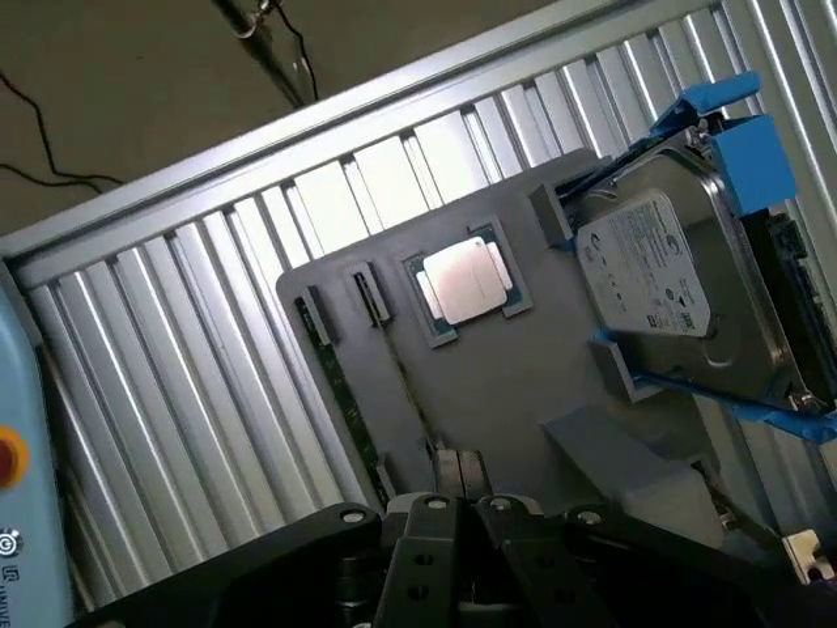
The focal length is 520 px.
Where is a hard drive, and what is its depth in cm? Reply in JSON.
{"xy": [666, 280], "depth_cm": 20.8}
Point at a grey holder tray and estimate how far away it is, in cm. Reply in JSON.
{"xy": [523, 381], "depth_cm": 30.9}
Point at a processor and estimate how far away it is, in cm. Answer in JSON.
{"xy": [468, 280], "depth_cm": 29.4}
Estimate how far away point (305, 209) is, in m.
0.32
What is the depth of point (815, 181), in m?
0.31
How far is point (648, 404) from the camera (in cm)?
30.9
